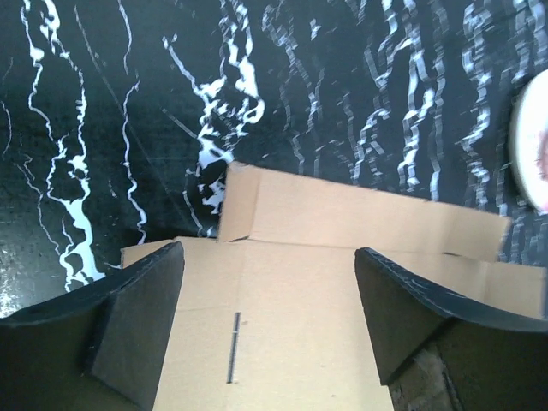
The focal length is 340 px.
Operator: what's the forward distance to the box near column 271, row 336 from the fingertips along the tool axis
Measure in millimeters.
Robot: 21 mm
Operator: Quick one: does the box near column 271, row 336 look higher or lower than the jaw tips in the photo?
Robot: lower
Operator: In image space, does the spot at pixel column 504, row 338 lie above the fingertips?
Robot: no
